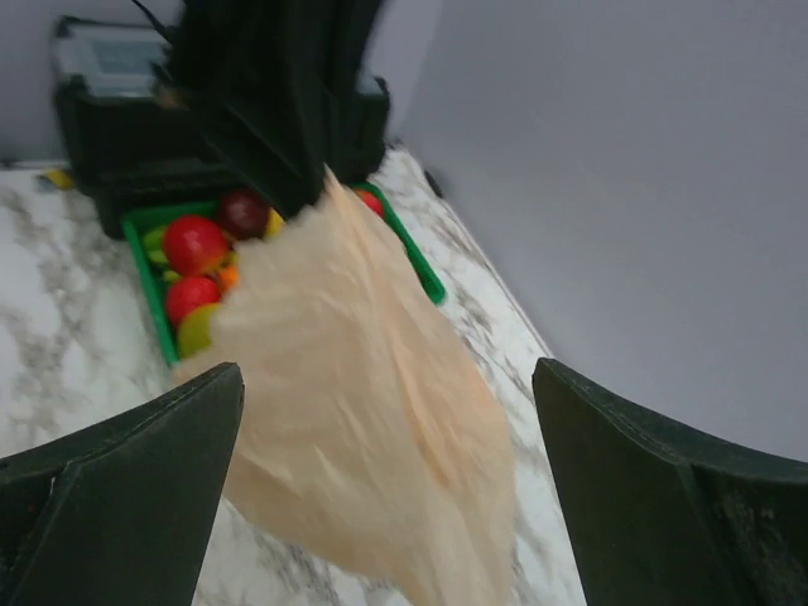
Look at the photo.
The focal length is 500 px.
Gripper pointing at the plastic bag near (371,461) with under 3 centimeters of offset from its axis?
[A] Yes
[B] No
[B]
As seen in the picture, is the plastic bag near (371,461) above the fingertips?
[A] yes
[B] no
[B]
